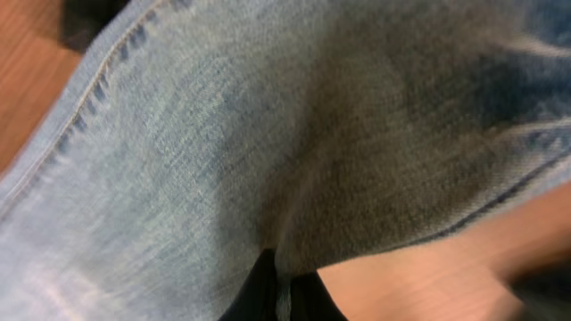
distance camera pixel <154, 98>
Looking through the camera, pixel <154, 98> is about 13.0 centimeters away.
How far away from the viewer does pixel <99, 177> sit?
The estimated depth of pixel <99, 177> from the camera is 14.5 centimeters.
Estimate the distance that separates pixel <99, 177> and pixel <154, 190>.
The distance of pixel <99, 177> from pixel <154, 190> is about 3.4 centimeters.
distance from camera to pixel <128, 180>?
Pixel <128, 180> lies at roughly 14.0 centimeters from the camera.
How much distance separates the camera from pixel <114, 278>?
Pixel <114, 278> lies at roughly 15.2 centimeters from the camera.
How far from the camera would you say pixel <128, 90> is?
Pixel <128, 90> is at a depth of 13.4 centimeters.
